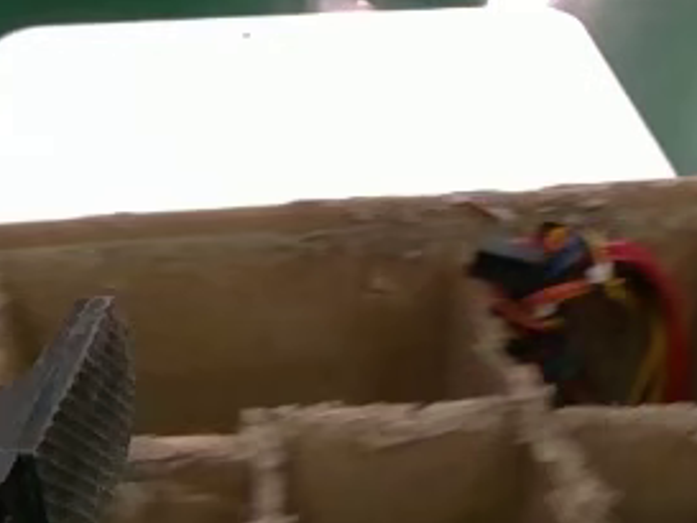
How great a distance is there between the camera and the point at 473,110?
3.207 feet

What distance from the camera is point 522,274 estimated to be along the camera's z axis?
1.360ft

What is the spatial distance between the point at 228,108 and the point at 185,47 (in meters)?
0.122

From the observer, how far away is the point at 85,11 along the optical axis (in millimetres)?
2671

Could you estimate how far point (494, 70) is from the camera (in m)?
1.032

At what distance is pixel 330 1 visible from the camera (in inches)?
107.35

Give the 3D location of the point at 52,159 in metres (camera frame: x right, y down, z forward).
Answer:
(-0.241, -0.083, 0.928)

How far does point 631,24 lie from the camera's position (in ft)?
8.662

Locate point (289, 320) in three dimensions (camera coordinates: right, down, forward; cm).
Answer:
(-2.3, 2.4, 44.9)

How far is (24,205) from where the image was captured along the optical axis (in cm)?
87.8

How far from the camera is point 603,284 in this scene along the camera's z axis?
421mm

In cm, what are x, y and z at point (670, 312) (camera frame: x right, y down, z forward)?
(12.8, 2.0, 43.7)

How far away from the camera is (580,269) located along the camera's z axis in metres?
0.411
